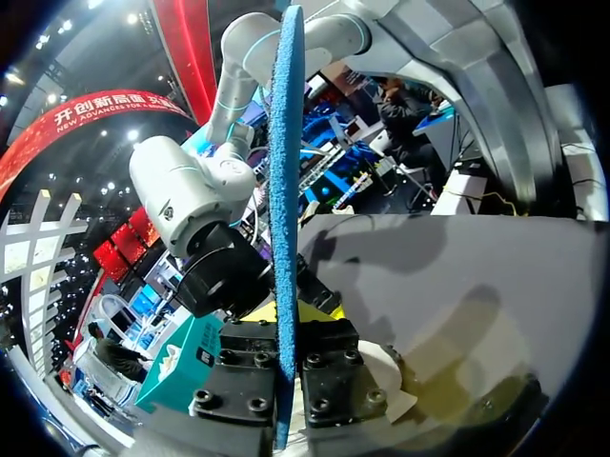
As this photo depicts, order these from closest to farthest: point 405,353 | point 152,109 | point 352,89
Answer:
1. point 405,353
2. point 152,109
3. point 352,89

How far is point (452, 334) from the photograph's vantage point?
159mm

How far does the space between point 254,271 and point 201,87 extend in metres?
5.112

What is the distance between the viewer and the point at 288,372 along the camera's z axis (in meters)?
0.066

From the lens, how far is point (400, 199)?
1956mm

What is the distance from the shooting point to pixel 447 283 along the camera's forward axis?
21.8 centimetres

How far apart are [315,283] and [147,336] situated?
18.935 ft

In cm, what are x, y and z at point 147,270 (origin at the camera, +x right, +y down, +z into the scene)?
(-481.7, 137.3, 502.0)

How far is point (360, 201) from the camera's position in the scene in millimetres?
2748

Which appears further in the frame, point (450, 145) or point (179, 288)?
point (450, 145)

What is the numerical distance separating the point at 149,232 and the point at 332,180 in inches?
227.78

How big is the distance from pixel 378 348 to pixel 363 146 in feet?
8.988

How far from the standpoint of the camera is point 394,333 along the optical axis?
0.229 meters

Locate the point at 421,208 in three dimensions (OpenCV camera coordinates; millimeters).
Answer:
(1113, -179, 1570)

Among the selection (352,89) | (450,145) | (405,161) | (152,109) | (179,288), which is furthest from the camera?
(352,89)

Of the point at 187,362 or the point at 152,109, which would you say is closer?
the point at 187,362

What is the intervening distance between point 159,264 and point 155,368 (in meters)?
6.269

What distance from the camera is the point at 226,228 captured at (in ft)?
0.665

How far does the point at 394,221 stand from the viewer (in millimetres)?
444

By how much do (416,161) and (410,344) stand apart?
1.374 m

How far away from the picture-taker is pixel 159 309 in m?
4.319

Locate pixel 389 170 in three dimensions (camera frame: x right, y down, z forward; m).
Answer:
(1.327, -0.831, 2.649)

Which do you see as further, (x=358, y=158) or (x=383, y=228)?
(x=358, y=158)
